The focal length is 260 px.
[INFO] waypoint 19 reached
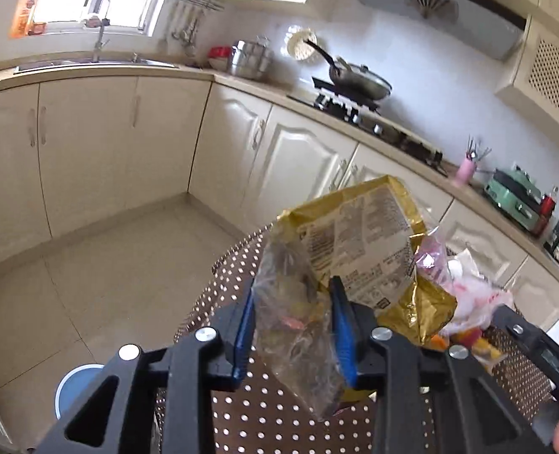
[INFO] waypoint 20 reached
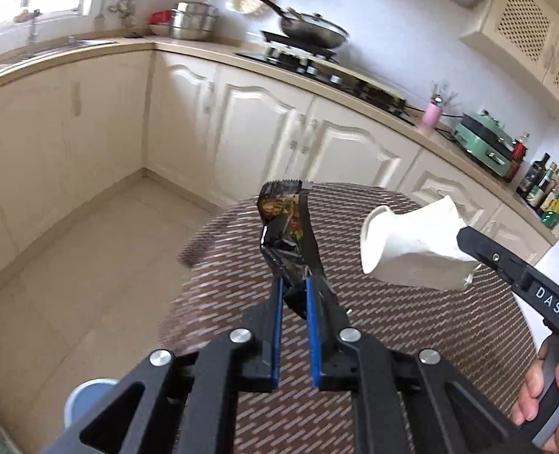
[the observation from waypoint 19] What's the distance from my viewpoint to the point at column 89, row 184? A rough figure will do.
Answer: about 90cm
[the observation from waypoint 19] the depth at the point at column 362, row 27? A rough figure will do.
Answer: about 115cm
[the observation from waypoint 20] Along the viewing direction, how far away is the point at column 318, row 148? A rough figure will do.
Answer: about 92cm
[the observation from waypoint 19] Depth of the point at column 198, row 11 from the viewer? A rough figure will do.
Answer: about 123cm
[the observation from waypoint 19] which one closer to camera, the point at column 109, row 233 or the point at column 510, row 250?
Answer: the point at column 510, row 250
